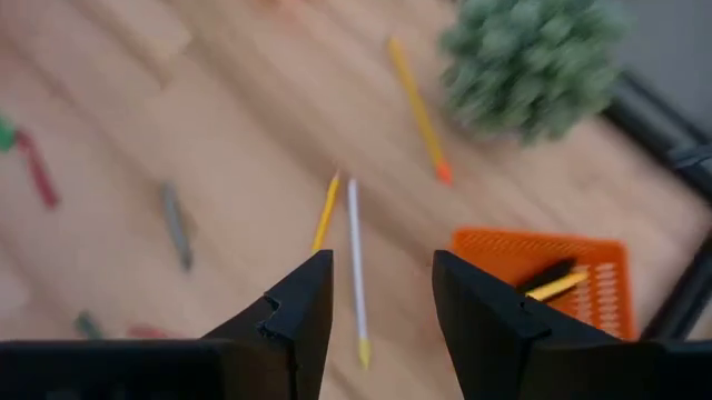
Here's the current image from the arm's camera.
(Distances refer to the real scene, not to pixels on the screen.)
measured distance the spot at x=176, y=87 to the spot at x=231, y=189: 12.7 centimeters
closer to camera (the spot at x=408, y=33 vs the spot at x=124, y=138): the spot at x=124, y=138
measured depth of the spot at x=680, y=269: 36.4 centimeters
camera depth of the spot at x=231, y=189: 34.9 centimeters
the spot at x=176, y=87 depth estimate: 37.1 centimeters
the spot at x=574, y=273 observed depth: 33.1 centimeters
distance camera to the spot at x=426, y=173: 36.8 centimeters
real distance the spot at x=680, y=269 to the spot at x=408, y=33: 37.7 centimeters
